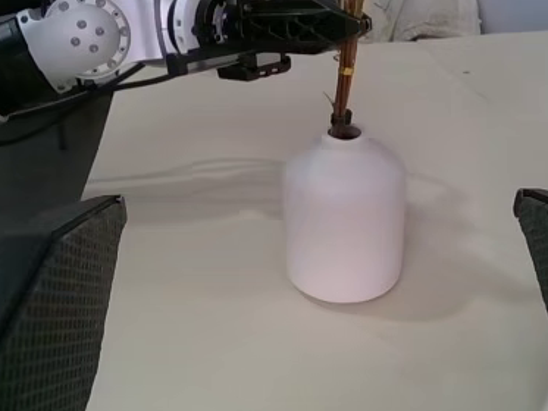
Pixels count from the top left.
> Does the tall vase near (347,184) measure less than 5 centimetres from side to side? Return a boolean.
false
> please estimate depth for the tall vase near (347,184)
It's 30.4 centimetres away.
